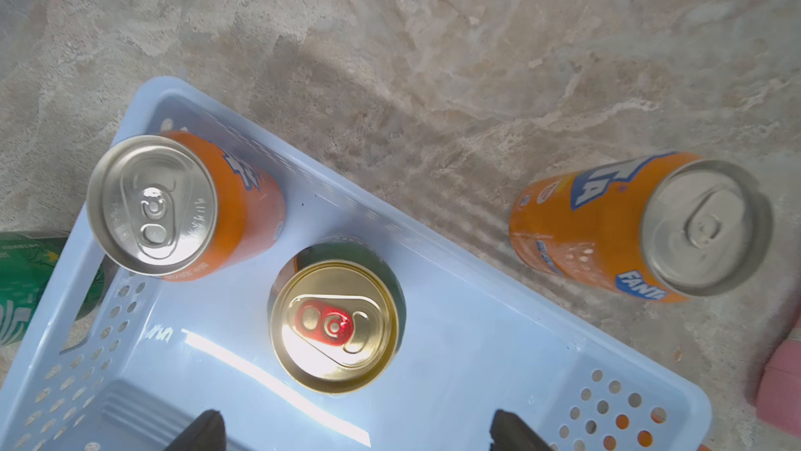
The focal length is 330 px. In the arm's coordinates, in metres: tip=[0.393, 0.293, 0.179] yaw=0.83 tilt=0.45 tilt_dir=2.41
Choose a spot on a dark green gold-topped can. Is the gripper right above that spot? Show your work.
Dark green gold-topped can: at (333, 327)
Spot straight below the gripper: (360, 360)
Error right in the image ≈ -0.011 m
Error up in the image ≈ 0.014 m
Image right, in the arm's axes = (cos(yaw), sin(yaw)) = (cos(0.83), sin(0.83)) = (0.675, 0.738)
Image up, in the arm's axes = (-sin(yaw), cos(yaw)) = (-0.738, 0.675)
Move = error right × image right + error up × image up = -0.011 × (0.675, 0.738) + 0.014 × (-0.738, 0.675) = (-0.018, 0.001) m
Target = tip + move = (0.393, 0.293) + (-0.018, 0.001) = (0.375, 0.294) m
Distance to move = √((-0.018)² + 0.001²) = 0.018 m
Lined up (within 0.02 m)? 0.018 < 0.02, so yes
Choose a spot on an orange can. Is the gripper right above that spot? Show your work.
Orange can: at (167, 205)
Spot straight below the gripper: (360, 360)
Error right in the image ≈ -0.082 m
Error up in the image ≈ 0.062 m
Image right, in the arm's axes = (cos(yaw), sin(yaw)) = (cos(0.83), sin(0.83)) = (0.675, 0.738)
Image up, in the arm's axes = (-sin(yaw), cos(yaw)) = (-0.738, 0.675)
Move = error right × image right + error up × image up = -0.082 × (0.675, 0.738) + 0.062 × (-0.738, 0.675) = (-0.101, -0.019) m
Target = tip + move = (0.393, 0.293) + (-0.101, -0.019) = (0.292, 0.274) m
Distance to move = √((-0.101)² + (-0.019)²) = 0.103 m
Lined up (within 0.02 m)? 0.103 ≥ 0.02, so no
